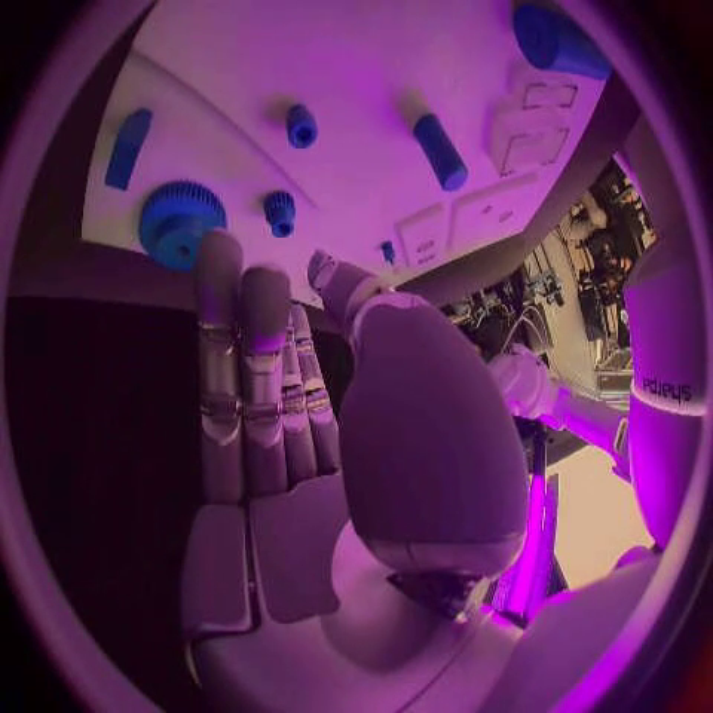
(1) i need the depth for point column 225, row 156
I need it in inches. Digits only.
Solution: 3.1
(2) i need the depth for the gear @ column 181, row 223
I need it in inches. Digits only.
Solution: 3.4
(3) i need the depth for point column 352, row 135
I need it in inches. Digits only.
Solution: 3.5
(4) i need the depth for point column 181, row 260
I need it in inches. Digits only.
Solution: 4.1
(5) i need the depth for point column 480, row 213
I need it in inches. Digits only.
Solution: 7.4
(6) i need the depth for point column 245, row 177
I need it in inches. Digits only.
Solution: 3.8
